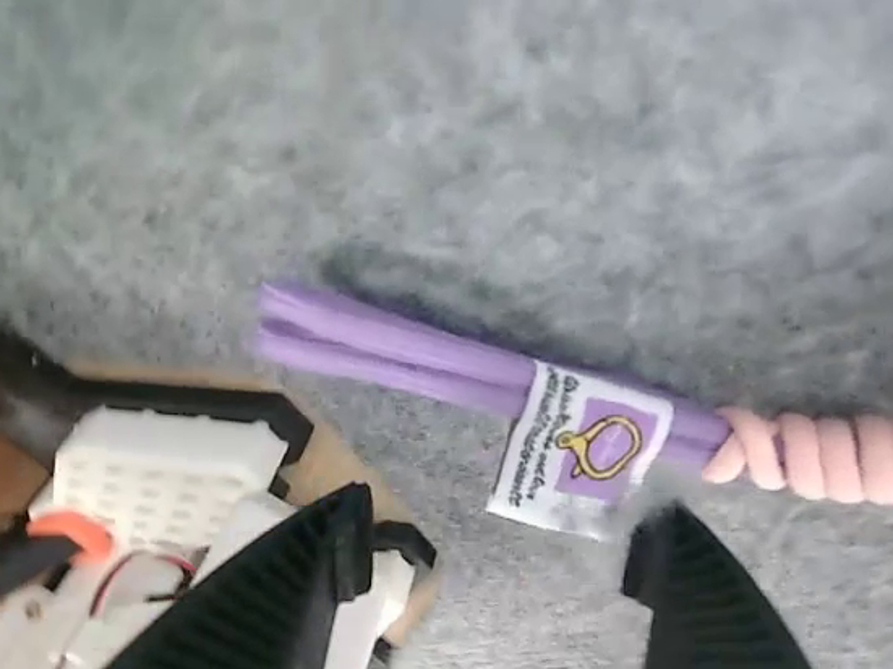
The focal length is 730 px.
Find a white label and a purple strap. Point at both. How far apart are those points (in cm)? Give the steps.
White label: pixel (587, 438), depth ≈ 13.9 cm
Purple strap: pixel (313, 331), depth ≈ 13.9 cm
Gap in the image plane ≈ 5.6 cm
Depth gap = 13.9 − 13.9 = 0.0 cm
Straight-line distance = √(gap in the image plane² + depth gap²) = √(5.6² + 0.0²) = 5.6 cm
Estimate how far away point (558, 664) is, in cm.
22.7
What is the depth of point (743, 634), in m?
0.090
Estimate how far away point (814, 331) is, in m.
0.127
